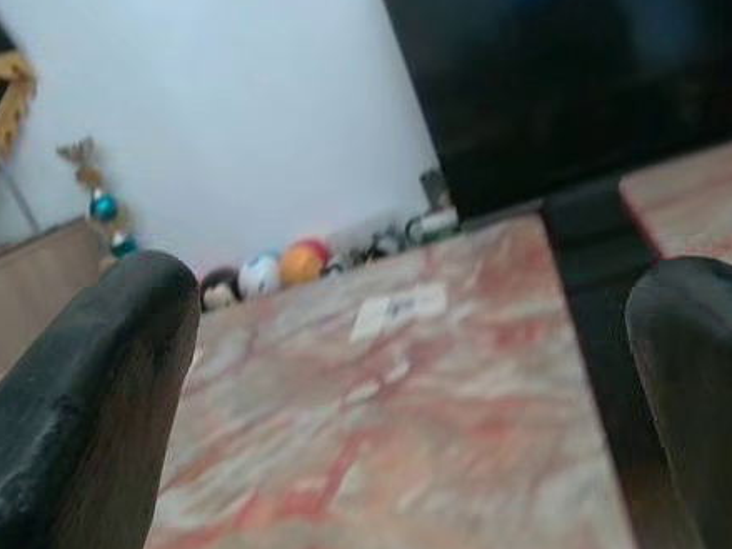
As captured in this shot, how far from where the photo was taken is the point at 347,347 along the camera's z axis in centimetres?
63.3

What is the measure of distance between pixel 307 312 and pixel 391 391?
28.4 centimetres

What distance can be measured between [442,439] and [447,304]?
0.757ft

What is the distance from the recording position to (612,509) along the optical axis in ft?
1.050

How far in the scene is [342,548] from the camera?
1.204 feet

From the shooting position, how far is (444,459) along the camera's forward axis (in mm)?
409

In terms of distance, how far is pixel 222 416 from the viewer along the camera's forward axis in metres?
0.592

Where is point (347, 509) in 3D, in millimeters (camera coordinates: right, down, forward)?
(-11, 137, 397)

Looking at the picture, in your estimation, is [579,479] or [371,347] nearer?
[579,479]

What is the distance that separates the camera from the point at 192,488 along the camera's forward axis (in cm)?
48.9

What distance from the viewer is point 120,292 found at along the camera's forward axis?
0.085 metres

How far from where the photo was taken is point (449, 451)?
0.414 metres

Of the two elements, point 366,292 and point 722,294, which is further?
point 366,292

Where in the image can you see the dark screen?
[634, 10]

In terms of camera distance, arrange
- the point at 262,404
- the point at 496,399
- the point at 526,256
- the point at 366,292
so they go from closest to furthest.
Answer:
the point at 496,399
the point at 262,404
the point at 526,256
the point at 366,292

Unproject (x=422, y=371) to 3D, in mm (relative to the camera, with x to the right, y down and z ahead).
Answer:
(44, 75, 530)

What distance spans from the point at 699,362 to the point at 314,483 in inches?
15.09

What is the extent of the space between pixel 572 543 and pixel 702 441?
0.255 meters
